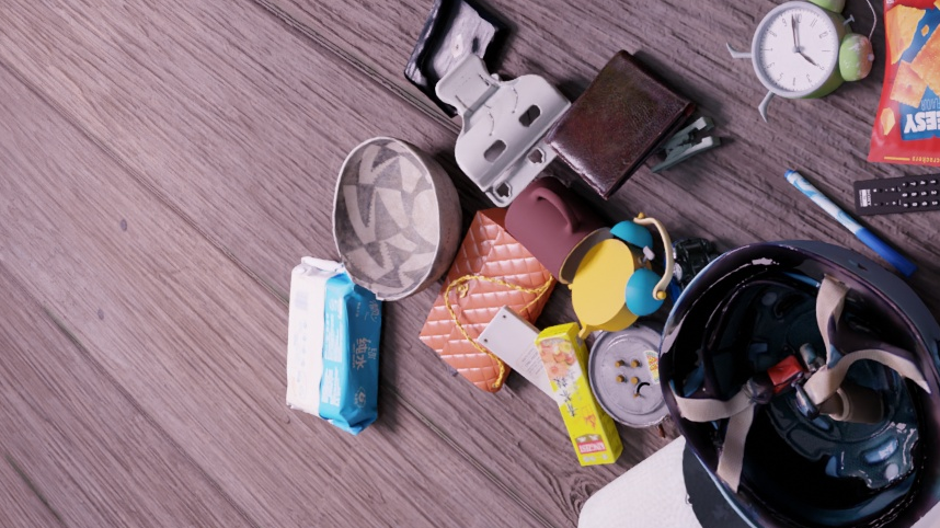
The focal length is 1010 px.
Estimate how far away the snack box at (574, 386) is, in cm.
101.3
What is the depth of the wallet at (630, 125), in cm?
94.6
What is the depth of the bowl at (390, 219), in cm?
110.2
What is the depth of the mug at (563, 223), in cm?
98.4
